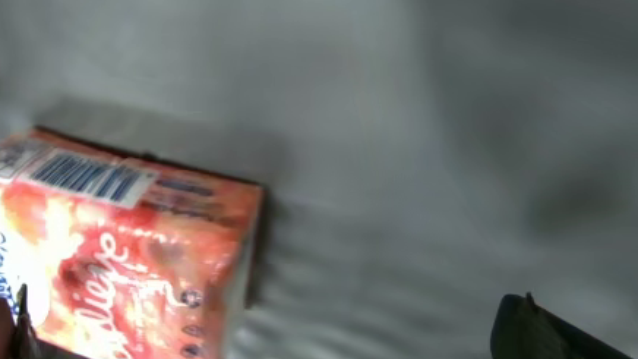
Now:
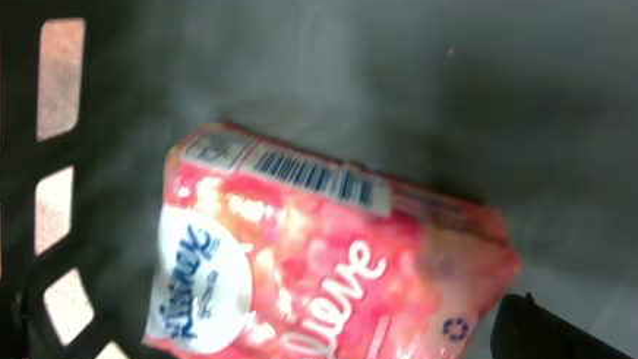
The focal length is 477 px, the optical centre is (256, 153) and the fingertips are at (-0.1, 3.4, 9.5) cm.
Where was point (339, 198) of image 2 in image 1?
[94, 196]
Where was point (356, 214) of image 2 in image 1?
[103, 210]
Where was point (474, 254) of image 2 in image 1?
[196, 235]
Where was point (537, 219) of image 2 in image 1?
[306, 191]
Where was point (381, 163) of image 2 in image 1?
[168, 152]
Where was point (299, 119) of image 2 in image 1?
[96, 120]
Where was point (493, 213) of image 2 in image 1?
[254, 191]
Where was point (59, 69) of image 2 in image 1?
out of view
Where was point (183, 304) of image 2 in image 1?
[3, 290]
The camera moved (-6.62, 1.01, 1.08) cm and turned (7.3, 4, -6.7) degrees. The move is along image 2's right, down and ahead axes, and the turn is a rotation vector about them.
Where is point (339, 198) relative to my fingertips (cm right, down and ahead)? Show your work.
Match in image 1: (94, 196)
Lens distortion: small
With the camera's turn undone = (94, 196) rotated by (-7.3, -4, 6.7) degrees = (45, 238)
Parallax in x = 45 - 339 = -294 px
Pixels from centre = 45 - 256 = -211 px
Depth = (focal length × move right - pixels from centre × move ahead) / parallax = (477 × (-6.62) - (-211) × 1.08) / (-294) = (-3157.74 - (-227.88)) / (-294) = -2929.86 / (-294) = 10.0 cm
Right of the camera = (x - centre x) × depth / focal length = (339 - 256) × 10.0 / 477 = 1.7 cm
Down from the camera = (y - centre y) × depth / focal length = (198 - 153) × 10.0 / 477 = 0.9 cm
From the fingertips = (right, down, depth) - fingertips = (1.7, 0.9, 10.0) - (-0.1, 3.4, 9.5) = (1.8, -2.5, 0.5) cm
Is that point where the fingertips would close? no
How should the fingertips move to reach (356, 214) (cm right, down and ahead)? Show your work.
Match in image 1: (103, 210)
Lens distortion: small
With the camera's turn undone = (103, 210) rotated by (-7.3, -4, 6.7) degrees = (52, 254)
Parallax in x = 52 - 356 = -304 px
Pixels from centre = 52 - 256 = -204 px
Depth = (focal length × move right - pixels from centre × move ahead) / parallax = (477 × (-6.62) - (-204) × 1.08) / (-304) = (-3157.74 - (-220.32)) / (-304) = -2937.42 / (-304) = 9.7 cm
Right of the camera = (x - centre x) × depth / focal length = (356 - 256) × 9.7 / 477 = 2.0 cm
Down from the camera = (y - centre y) × depth / focal length = (214 - 153) × 9.7 / 477 = 1.2 cm
From the fingertips = (right, down, depth) - fingertips = (2.0, 1.2, 9.7) - (-0.1, 3.4, 9.5) = (2.1, -2.2, 0.2) cm
Is that point where the fingertips would close? no
